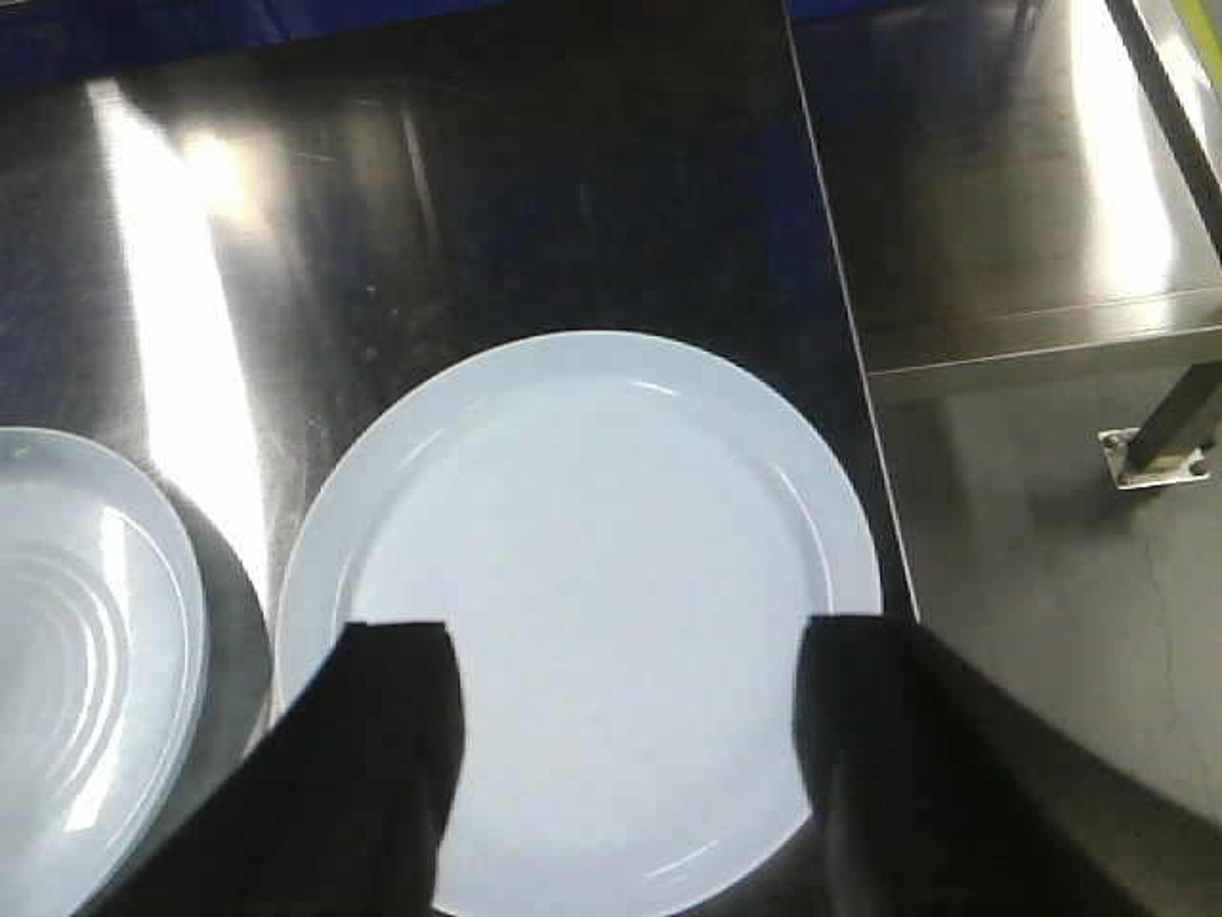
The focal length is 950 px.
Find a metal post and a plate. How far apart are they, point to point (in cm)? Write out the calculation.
Metal post: pixel (1159, 453), depth ≈ 98.3 cm
Plate: pixel (621, 520), depth ≈ 31.3 cm
Gap across the image ≈ 56.1 cm
Depth gap = 98.3 − 31.3 = 67.0 cm
Total distance = √(gap across the image² + depth gap²) = √(56.1² + 67.0²) = 87.4 cm
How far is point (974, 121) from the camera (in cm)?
92.7
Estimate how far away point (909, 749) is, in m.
0.087
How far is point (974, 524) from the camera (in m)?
1.128
